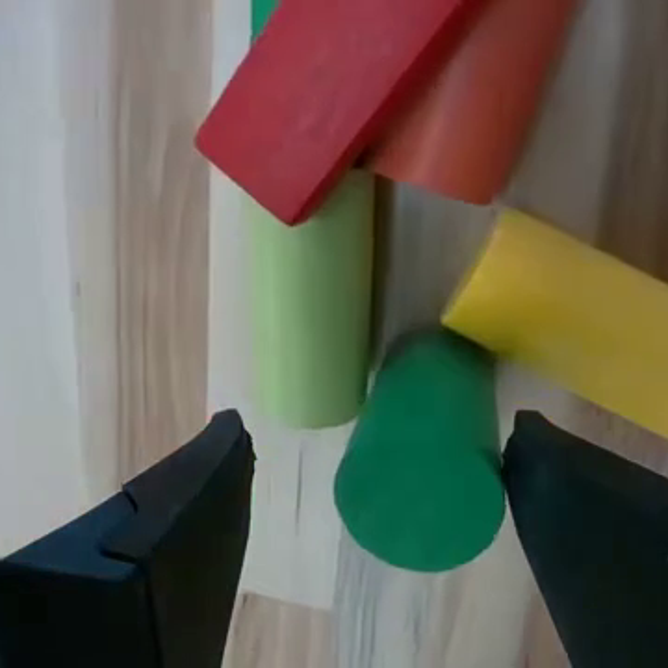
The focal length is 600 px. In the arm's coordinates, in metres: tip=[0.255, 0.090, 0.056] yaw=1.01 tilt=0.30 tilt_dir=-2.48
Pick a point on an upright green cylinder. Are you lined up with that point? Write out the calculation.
Upright green cylinder: pixel (422, 472)
Going straight down, the gripper lands at: (376, 444)
Offset right in the picture ~ 0.009 m
Offset up in the picture ~ -0.001 m
Picture right, in the arm's axes = (cos(yaw), sin(yaw)) = (cos(1.01), sin(1.01)) = (0.532, 0.847)
Picture up, in the arm's axes = (-sin(yaw), cos(yaw)) = (-0.847, 0.532)
Move = offset right * picture right + offset up * picture up = 0.009 * (0.532, 0.847) + (-0.001) * (-0.847, 0.532) = (0.006, 0.007) m
New position = tip + move = (0.255, 0.090) + (0.006, 0.007) = (0.261, 0.097) m
Length of the move = sqrt(0.006**2 + 0.007**2) = 0.009 m
Lined up (within 0.02 m)? 0.009 < 0.02, so yes
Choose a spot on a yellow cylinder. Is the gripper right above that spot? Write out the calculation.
Yellow cylinder: pixel (613, 344)
Going straight down, the gripper lands at: (376, 444)
Offset right in the picture ~ 0.042 m
Offset up in the picture ~ 0.016 m
Picture right, in the arm's axes = (cos(yaw), sin(yaw)) = (cos(1.01), sin(1.01)) = (0.532, 0.847)
Picture up, in the arm's axes = (-sin(yaw), cos(yaw)) = (-0.847, 0.532)
Move = offset right * picture right + offset up * picture up = 0.042 * (0.532, 0.847) + 0.016 * (-0.847, 0.532) = (0.009, 0.044) m
New position = tip + move = (0.255, 0.090) + (0.009, 0.044) = (0.264, 0.134) m
Length of the move = sqrt(0.009**2 + 0.044**2) = 0.045 m
Lined up (within 0.02 m)? 0.045 >= 0.02, so no
